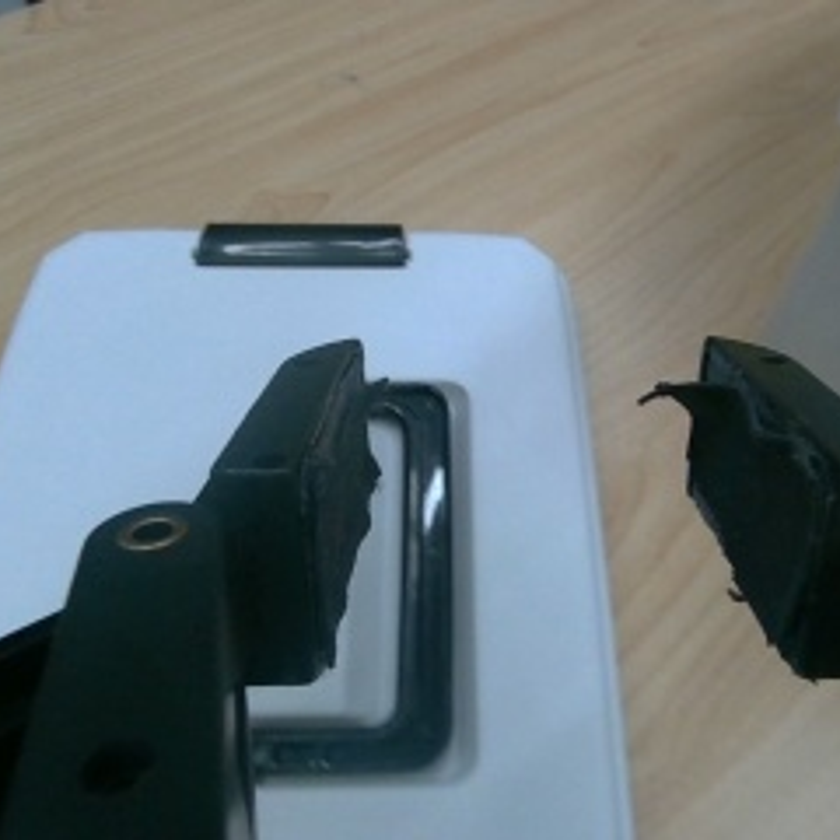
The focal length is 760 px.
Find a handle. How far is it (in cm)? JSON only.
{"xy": [428, 526], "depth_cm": 20.6}
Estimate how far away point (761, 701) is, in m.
0.21
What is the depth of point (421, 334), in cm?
23.8
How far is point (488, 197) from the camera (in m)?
0.31
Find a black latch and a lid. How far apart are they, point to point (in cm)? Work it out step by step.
Black latch: at (299, 246), depth ≈ 24.9 cm
Lid: at (141, 369), depth ≈ 22.7 cm
Gap in the image plane ≈ 5.9 cm
Depth gap = 24.9 - 22.7 = 2.2 cm
Distance = sqrt(gap in the image plane^2 + depth gap^2) = sqrt(5.9^2 + 2.2^2) = 6.3 cm
